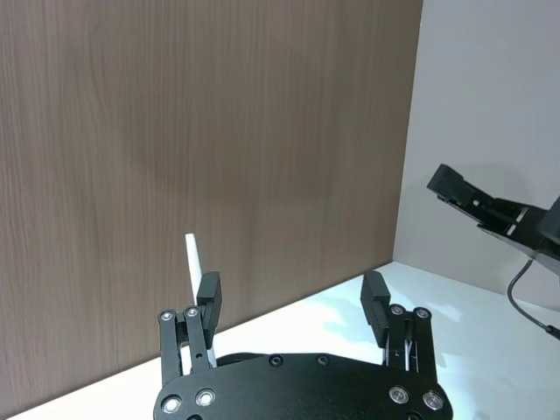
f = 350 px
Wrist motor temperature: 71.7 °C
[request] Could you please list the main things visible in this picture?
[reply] Black gripper, white stick-like object, wood-grain panel, pale wall, white surface, black device with cable
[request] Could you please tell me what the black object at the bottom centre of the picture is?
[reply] A two-fingered robot gripper
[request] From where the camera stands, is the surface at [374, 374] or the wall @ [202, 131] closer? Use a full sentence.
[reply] In this photo, of the surface at [374, 374] and the wall @ [202, 131], the one closer to the camera is the surface at [374, 374].
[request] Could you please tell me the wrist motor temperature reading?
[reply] The wrist motor temperature is 71.7 °C.
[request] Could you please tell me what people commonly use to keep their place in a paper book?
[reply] A bookmark
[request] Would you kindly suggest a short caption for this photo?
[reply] Open gripper facing a wood-grain panel
